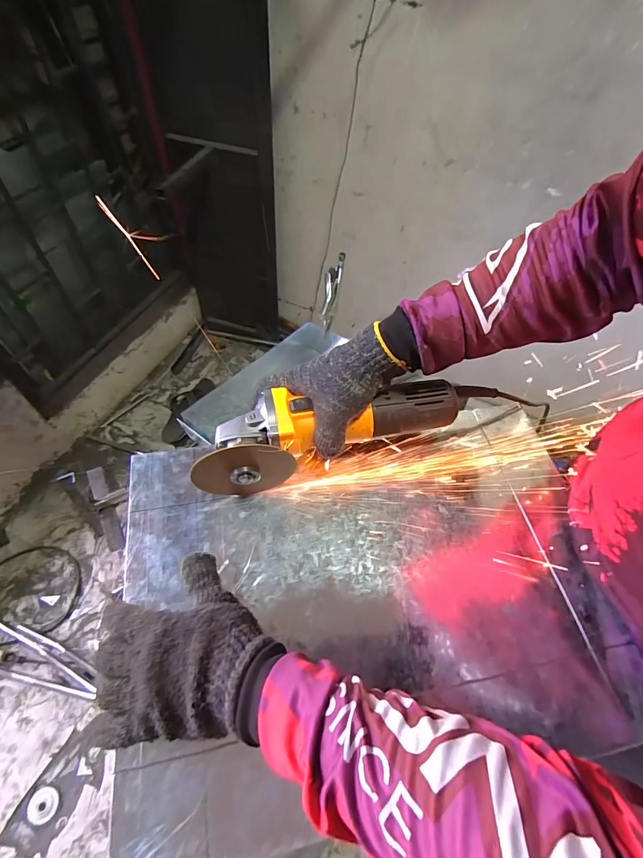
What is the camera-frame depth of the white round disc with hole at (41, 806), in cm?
83.5
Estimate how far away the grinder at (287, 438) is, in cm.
42.9
